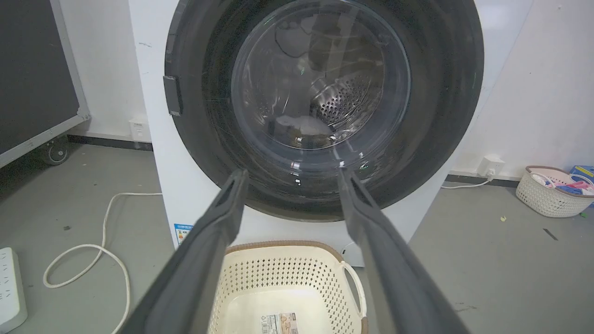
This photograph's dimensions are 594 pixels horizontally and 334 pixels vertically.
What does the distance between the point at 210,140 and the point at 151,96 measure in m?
0.124

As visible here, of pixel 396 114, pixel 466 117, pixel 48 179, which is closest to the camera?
pixel 466 117

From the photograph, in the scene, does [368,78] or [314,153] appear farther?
[314,153]

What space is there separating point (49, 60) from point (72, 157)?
0.418 metres

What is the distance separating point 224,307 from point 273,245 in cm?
18.1

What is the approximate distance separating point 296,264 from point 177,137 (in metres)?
0.399

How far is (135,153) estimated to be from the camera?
1.049 metres

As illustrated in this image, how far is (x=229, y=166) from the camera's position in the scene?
42.6 cm

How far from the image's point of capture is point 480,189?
44.41 inches

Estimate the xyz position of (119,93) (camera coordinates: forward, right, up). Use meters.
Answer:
(0.938, -0.746, 0.291)

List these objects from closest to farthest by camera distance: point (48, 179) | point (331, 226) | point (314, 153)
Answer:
point (314, 153)
point (331, 226)
point (48, 179)

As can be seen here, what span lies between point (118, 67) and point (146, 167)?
41.9 centimetres

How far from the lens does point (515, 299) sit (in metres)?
0.630

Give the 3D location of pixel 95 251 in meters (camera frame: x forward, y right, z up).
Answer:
(0.609, -0.557, -0.249)

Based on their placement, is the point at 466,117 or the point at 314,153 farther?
the point at 314,153

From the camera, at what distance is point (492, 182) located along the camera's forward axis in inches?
45.91

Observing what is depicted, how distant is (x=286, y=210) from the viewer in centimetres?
47.3

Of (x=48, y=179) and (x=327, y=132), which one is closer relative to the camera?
(x=327, y=132)

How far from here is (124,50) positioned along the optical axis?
849 millimetres

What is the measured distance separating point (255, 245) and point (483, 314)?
651 millimetres

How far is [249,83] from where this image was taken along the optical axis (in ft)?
1.334

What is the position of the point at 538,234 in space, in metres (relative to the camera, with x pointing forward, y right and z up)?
(0.879, 1.000, -0.297)

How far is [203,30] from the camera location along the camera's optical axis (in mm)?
323
